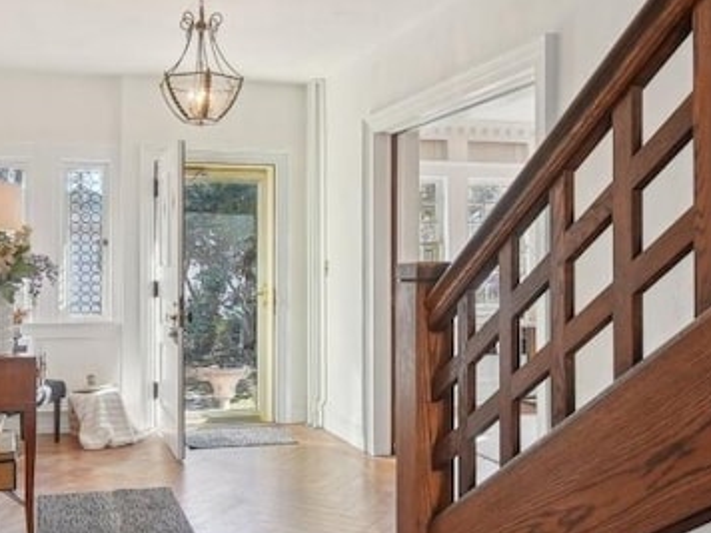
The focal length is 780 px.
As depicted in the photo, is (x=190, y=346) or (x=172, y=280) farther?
(x=190, y=346)

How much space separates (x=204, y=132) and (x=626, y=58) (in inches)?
180

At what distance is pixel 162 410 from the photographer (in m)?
5.40

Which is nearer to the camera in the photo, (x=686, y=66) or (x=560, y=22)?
(x=686, y=66)

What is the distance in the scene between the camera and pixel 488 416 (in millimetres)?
2120

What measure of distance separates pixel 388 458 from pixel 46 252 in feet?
9.38

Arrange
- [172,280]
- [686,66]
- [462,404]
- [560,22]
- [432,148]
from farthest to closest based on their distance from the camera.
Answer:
1. [432,148]
2. [172,280]
3. [560,22]
4. [686,66]
5. [462,404]

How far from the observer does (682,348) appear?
59.9 inches

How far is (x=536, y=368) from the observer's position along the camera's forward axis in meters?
1.97

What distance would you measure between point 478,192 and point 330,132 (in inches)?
88.5

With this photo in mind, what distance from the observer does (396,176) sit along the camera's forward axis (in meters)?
5.26

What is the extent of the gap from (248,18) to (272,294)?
2412 mm

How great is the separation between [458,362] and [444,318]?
14 cm

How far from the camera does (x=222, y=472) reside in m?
4.67

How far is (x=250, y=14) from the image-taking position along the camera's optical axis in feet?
14.4

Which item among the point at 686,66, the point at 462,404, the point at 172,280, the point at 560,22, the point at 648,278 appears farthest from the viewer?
the point at 172,280

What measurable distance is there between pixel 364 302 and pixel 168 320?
132 centimetres

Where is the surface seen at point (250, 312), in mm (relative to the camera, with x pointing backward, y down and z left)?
(-6394, 380, 869)

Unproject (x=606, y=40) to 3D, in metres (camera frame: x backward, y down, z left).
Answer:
(-3.25, -0.88, -0.96)

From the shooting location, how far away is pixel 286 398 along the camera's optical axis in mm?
6158

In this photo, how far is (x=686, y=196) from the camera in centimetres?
287

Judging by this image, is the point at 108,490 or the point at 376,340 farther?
the point at 376,340

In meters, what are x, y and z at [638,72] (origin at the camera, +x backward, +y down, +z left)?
(-1.68, -0.39, -0.56)
